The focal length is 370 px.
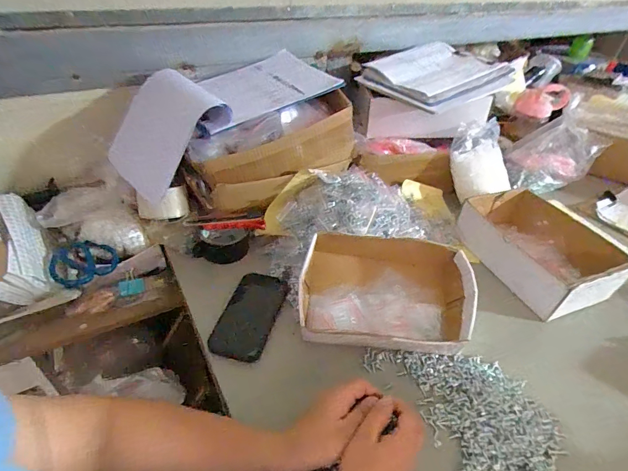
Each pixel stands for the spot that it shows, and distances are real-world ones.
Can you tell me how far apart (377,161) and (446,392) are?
0.514 meters

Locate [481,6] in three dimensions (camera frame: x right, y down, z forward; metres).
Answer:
(0.546, -0.746, 1.193)

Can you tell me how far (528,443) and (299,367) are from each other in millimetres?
303

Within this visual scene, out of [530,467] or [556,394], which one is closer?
[530,467]

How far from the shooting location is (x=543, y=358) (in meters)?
0.561

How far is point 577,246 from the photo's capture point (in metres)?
0.730

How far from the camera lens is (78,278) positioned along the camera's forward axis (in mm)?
652

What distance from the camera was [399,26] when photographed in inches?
41.71

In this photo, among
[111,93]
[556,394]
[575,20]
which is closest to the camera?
[556,394]

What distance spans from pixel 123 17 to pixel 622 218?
120.3cm

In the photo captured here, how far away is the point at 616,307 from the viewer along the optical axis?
0.654 metres

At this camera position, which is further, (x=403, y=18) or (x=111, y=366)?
(x=403, y=18)

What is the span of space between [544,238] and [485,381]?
402 millimetres

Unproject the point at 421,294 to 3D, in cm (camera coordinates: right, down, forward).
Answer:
(17.9, 9.8, 60.7)

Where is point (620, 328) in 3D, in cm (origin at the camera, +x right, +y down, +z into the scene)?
(51.7, 15.6, 61.7)

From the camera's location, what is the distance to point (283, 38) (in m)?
0.922

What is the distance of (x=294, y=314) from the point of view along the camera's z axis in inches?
23.59

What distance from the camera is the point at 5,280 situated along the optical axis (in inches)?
23.58

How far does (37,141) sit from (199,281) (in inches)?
17.50

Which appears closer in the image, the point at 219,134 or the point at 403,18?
the point at 219,134

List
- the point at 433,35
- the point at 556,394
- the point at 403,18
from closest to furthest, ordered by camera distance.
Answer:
the point at 556,394
the point at 403,18
the point at 433,35

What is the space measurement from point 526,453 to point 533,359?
158mm

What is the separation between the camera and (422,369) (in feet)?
1.740
